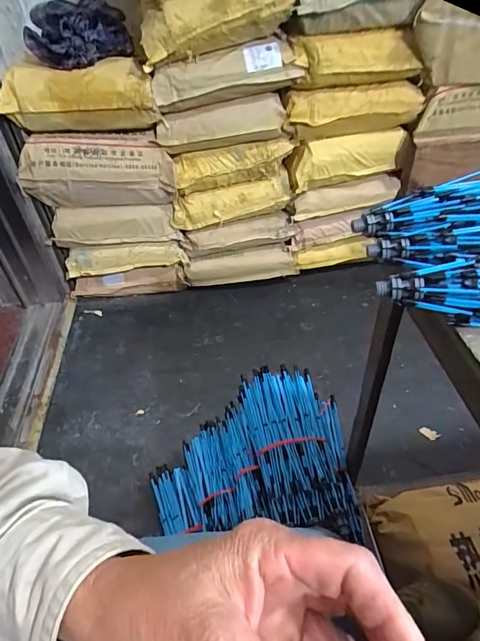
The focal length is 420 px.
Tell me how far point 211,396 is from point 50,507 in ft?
3.26

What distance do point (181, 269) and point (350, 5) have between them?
0.92m

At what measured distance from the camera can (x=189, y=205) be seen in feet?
4.54

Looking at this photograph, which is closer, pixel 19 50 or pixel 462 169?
pixel 462 169

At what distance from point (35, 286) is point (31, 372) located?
33.6cm

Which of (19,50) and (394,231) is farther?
(19,50)

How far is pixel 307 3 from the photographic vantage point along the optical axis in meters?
1.05

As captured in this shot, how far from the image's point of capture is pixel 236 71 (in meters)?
1.18

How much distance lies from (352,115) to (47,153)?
3.007 ft

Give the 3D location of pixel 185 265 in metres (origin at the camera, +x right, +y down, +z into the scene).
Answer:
(-0.197, -0.200, 1.512)

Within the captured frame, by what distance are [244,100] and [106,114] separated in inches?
15.81

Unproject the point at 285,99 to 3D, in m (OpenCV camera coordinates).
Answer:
(0.139, -0.668, 1.260)

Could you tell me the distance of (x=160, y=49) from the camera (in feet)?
3.50

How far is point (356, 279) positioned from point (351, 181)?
1.117 ft

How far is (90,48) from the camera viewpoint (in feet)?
3.76

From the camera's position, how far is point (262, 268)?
1.54 meters

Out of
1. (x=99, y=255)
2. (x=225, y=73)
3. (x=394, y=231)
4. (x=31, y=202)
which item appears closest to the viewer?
(x=394, y=231)

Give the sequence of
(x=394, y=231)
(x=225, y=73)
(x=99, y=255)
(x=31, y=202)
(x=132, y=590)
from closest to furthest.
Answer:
(x=132, y=590)
(x=394, y=231)
(x=225, y=73)
(x=31, y=202)
(x=99, y=255)

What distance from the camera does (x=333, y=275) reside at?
1541 mm

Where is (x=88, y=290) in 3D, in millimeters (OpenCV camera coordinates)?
(-553, -110, 1524)

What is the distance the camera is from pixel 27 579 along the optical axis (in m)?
0.19

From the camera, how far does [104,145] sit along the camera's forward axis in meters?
1.23

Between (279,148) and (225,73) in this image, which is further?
(279,148)
